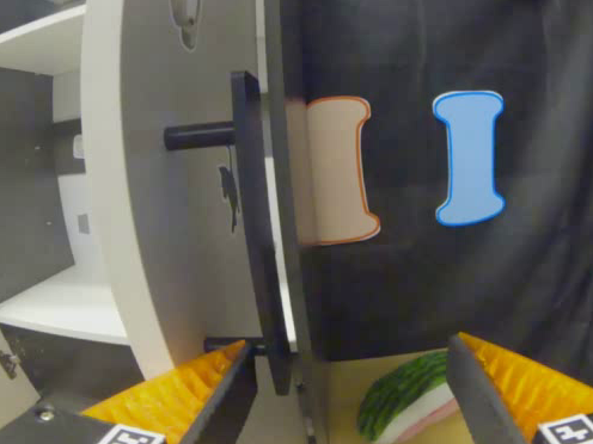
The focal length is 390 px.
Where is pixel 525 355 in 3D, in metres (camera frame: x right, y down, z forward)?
(0.624, 0.448, 0.878)

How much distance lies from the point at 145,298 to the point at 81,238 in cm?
73.8

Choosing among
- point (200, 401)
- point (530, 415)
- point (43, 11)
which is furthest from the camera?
point (43, 11)

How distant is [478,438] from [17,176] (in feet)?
2.524

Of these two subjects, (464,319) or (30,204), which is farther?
(464,319)

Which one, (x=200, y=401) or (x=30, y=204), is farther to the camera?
(x=30, y=204)

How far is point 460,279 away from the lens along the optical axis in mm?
803

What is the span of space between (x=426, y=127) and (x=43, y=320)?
77.2 centimetres

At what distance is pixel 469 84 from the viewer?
0.664 metres

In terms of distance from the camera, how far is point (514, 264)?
782 mm

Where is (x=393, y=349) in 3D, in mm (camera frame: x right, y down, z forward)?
(228, 359, 869)

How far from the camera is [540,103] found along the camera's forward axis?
2.182 feet

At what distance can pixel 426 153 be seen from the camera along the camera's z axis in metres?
0.717

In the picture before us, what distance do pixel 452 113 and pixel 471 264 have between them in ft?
1.246

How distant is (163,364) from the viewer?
0.126m

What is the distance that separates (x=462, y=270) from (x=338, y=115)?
471mm

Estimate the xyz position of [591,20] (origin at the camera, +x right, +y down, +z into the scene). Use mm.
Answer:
(671, -518, 564)

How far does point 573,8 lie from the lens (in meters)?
0.574

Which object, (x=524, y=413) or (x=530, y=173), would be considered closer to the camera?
(x=524, y=413)

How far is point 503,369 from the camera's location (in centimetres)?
11.0

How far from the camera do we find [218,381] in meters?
0.122

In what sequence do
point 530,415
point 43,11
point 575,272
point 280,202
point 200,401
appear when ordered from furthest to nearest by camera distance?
point 575,272, point 43,11, point 280,202, point 200,401, point 530,415

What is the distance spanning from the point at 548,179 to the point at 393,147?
0.370 m
